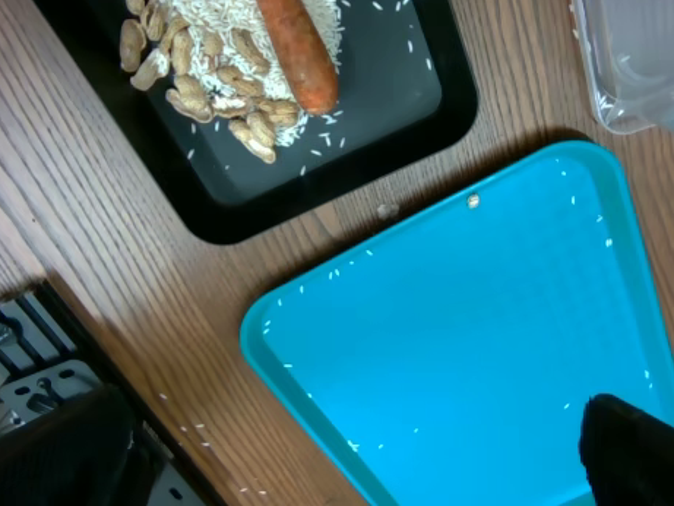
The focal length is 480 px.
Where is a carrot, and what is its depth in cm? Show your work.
Position in the image: (304, 60)
Opposite edges: (275, 51), (317, 32)
Span in the image = √((317 − 275)² + (51 − 32)²) = 46 px
Real span ≈ 2.5 cm
Distance = focal length × real span ÷ span in the image = 480 × 2.5 ÷ 46 = 26.1 cm
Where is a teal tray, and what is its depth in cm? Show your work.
Position in the image: (434, 350)
Opposite edges: (325, 451), (651, 281)
Span in the image = √((651 − 325)² + (451 − 281)²) = 368 px
Real span ≈ 30.8 cm
Distance = focal length × real span ÷ span in the image = 480 × 30.8 ÷ 368 = 40.2 cm
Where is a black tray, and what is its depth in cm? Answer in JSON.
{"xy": [408, 101], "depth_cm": 29.9}
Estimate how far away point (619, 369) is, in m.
0.427
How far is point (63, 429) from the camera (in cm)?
7.5
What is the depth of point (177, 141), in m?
0.292
